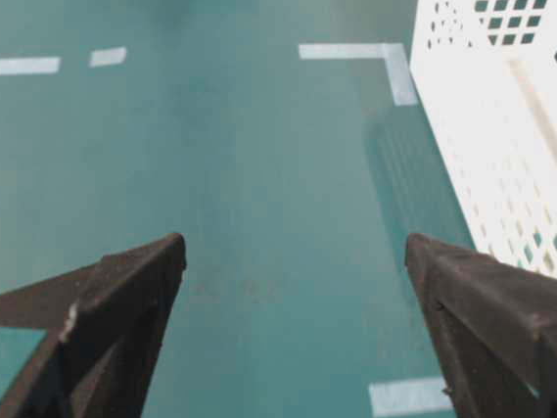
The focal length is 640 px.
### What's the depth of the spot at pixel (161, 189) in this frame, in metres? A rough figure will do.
0.43 m.

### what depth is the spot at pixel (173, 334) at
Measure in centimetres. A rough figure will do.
Close to 37 cm.

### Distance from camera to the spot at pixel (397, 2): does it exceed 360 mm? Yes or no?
Yes.

